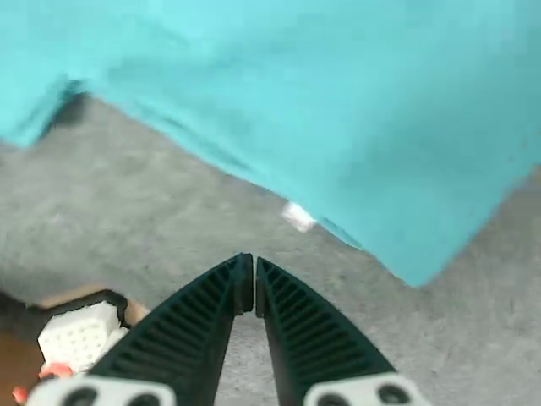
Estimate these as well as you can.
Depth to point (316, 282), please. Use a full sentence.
Point (316, 282) has a depth from the camera of 22.4 cm.
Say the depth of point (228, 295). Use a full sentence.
The distance from the camera to point (228, 295) comes out to 11.2 cm.
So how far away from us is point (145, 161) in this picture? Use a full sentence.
The z-distance from the camera to point (145, 161) is 19.4 cm.
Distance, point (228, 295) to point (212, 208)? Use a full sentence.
A straight line from point (228, 295) to point (212, 208) would be 9.8 cm long.
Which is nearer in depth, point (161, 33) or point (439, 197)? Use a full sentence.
Between point (161, 33) and point (439, 197), the one more in the foreground is point (161, 33).
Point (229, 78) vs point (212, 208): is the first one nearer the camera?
yes
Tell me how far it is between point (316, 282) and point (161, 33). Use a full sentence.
The estimated distance from point (161, 33) to point (316, 282) is 15.2 cm.
